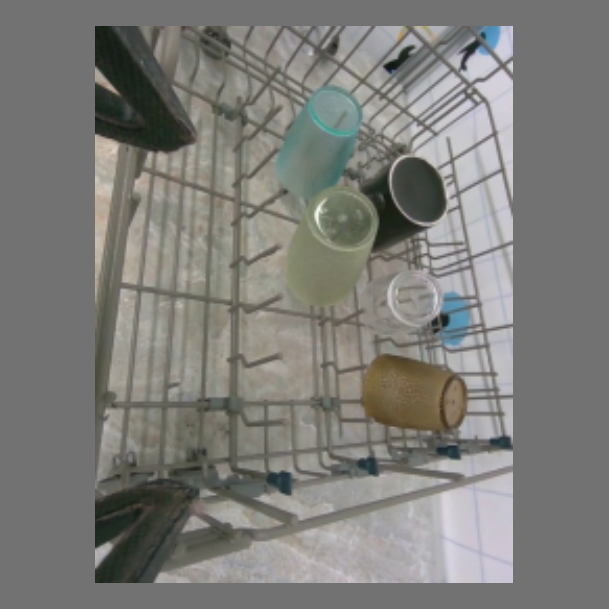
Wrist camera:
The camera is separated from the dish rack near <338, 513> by 17.5 centimeters.
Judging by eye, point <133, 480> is 24.2 centimeters from the camera.
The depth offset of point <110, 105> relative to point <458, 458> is -22.2 centimeters.
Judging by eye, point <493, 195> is 54.5 centimeters from the camera.
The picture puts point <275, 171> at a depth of 43.4 centimeters.
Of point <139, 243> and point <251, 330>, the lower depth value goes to point <139, 243>.
